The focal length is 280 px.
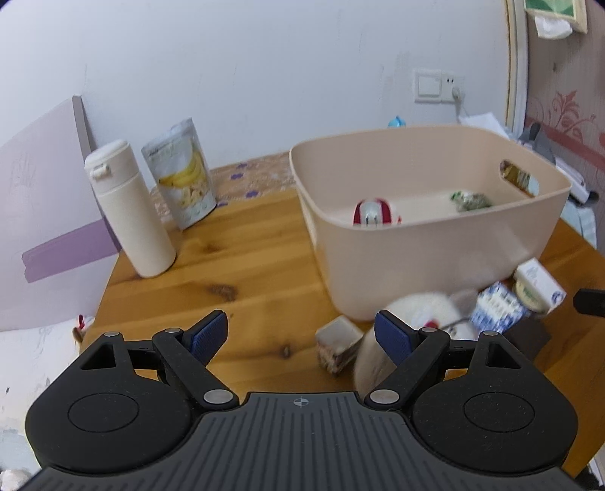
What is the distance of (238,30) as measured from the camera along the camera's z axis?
444 mm

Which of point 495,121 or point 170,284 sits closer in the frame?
point 170,284

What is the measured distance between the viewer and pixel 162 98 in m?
0.492

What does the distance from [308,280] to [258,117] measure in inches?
16.94

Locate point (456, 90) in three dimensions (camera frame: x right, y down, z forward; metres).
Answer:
(0.426, -0.428, 0.599)

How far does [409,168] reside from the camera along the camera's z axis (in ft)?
1.186

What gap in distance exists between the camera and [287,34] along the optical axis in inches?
18.50

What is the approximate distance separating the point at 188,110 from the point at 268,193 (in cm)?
28.2

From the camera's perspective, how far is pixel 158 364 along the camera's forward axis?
8.5 centimetres

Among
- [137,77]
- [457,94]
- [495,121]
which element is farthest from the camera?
[457,94]

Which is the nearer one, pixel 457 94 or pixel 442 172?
pixel 442 172

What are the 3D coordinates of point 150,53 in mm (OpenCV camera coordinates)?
(-314, -406, 422)

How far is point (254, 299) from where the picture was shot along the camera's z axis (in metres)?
0.295

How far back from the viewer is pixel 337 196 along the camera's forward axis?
1.210 feet

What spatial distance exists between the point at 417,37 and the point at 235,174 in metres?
0.562

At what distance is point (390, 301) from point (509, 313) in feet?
0.400

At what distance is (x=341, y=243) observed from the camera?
0.613 feet

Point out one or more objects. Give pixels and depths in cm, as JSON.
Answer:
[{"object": "green packet", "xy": [471, 200], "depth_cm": 33.6}]
